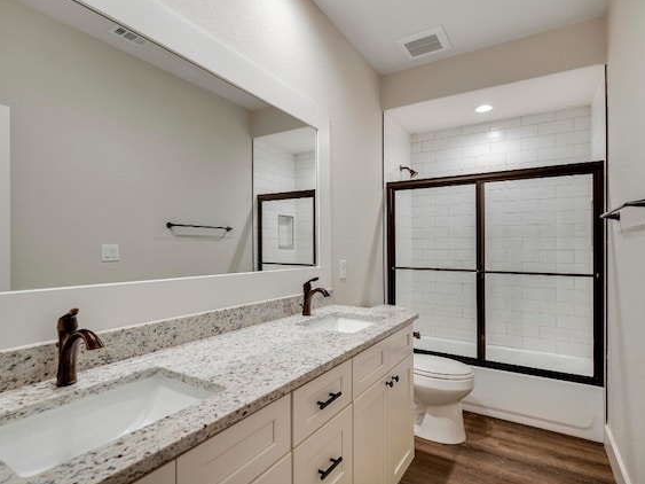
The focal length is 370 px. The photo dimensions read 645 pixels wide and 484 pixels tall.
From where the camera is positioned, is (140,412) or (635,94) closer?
(140,412)

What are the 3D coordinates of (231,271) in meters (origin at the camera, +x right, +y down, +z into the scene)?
(-0.40, 0.13, 1.60)

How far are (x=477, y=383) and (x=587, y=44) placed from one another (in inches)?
95.6

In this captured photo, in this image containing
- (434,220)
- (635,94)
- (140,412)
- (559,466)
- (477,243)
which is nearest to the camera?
(140,412)

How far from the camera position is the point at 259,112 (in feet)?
5.78

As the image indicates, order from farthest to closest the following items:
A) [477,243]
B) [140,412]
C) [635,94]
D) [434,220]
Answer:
[434,220]
[477,243]
[635,94]
[140,412]

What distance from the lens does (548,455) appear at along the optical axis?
7.51 ft

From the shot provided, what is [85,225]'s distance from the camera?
3.58 feet

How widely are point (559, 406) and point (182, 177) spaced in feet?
9.16

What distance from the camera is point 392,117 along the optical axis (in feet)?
10.6

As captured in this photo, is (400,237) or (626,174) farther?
(400,237)

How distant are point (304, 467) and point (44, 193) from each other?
3.51 ft

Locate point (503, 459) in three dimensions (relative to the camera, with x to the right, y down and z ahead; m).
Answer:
(1.08, 1.30, 2.24)

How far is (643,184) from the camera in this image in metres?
1.57

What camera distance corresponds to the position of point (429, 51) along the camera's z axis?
2.73 metres

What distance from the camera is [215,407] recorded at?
81 cm

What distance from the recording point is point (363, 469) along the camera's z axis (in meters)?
1.46

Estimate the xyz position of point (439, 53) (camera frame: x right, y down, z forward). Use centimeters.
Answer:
(86, -140, 276)

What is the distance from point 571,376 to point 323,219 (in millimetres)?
1999

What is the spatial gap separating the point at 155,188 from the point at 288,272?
2.77 feet

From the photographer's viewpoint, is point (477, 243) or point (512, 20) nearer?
point (512, 20)

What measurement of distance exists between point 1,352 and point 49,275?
0.72 ft

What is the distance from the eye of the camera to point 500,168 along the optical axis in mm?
3472
